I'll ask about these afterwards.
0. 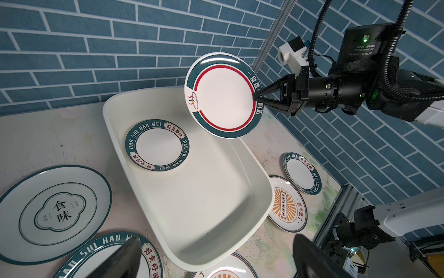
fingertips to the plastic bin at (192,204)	33 centimeters.
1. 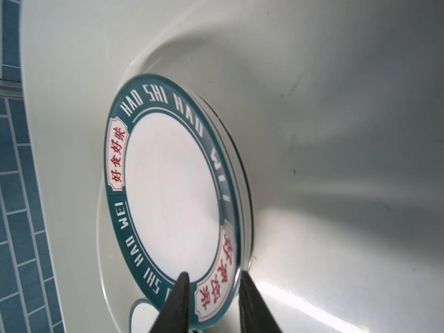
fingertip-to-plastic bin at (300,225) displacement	5 centimeters to the right, 1 centimeter up and 2 centimeters forward.
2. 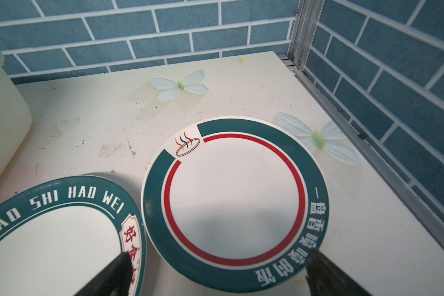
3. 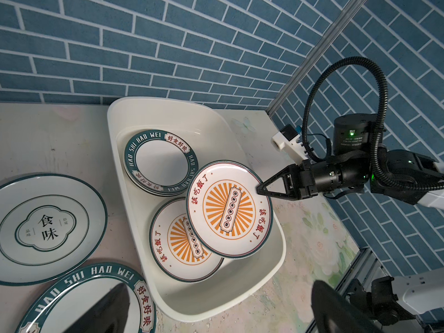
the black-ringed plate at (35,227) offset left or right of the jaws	31 centimeters to the left.
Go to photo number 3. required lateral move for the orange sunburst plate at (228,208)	Right.
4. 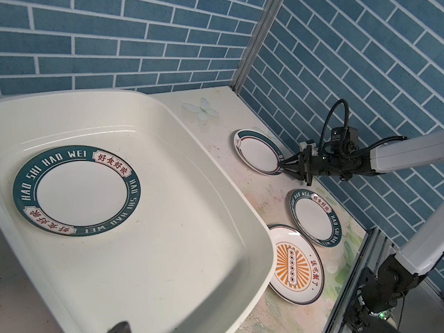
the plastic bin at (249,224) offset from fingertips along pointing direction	34 centimeters.
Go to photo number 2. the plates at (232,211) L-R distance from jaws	2 centimeters to the right.
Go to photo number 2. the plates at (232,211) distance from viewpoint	18 centimeters.
